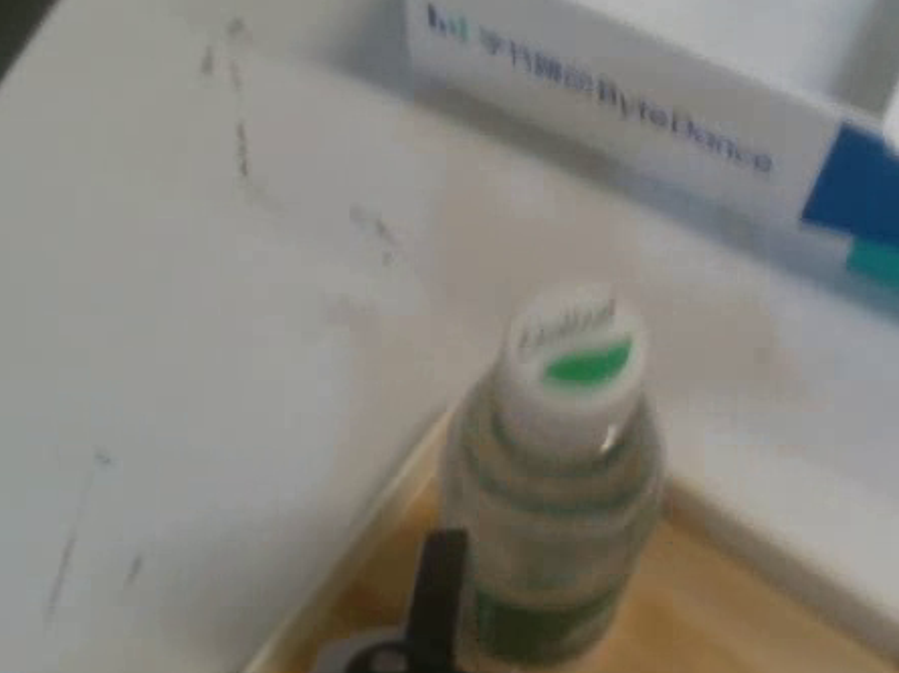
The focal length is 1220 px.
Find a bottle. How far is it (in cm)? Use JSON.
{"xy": [558, 492], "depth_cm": 28.4}
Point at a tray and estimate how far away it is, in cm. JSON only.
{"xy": [754, 653], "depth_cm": 42.8}
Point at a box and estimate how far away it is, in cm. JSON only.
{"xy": [673, 87], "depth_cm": 47.2}
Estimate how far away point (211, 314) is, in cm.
47.9
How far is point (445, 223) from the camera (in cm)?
50.5
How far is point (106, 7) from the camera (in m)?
0.55
